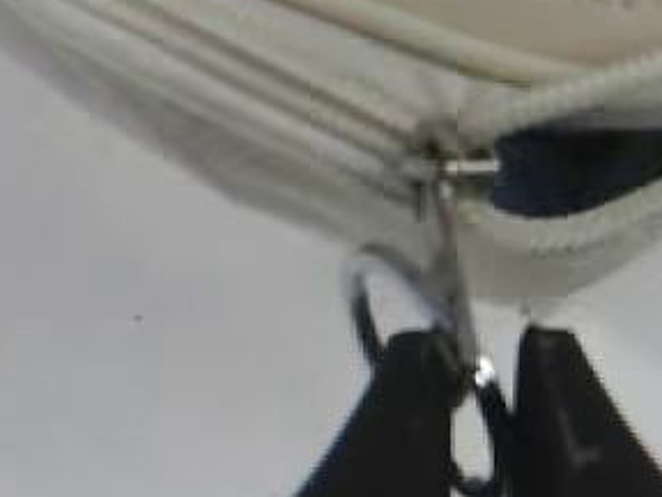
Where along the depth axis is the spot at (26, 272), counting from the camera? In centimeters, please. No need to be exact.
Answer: 31
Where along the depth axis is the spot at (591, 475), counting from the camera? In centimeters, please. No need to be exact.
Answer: 9
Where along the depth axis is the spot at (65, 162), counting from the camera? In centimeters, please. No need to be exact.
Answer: 31
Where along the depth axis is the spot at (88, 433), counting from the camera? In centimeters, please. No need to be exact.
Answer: 31
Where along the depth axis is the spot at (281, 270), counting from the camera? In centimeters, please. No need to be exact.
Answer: 30
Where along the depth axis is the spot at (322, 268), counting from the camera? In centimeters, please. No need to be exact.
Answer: 30
